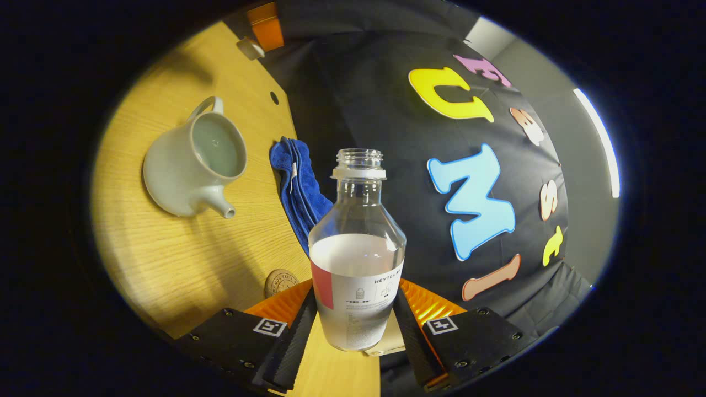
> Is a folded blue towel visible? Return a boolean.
True
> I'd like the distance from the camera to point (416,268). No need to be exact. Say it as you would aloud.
Forty-four centimetres.
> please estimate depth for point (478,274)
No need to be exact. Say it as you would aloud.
Forty-two centimetres.
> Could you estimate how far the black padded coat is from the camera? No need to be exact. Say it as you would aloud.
Not in this picture.
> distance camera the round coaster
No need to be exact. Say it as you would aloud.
Sixteen centimetres.
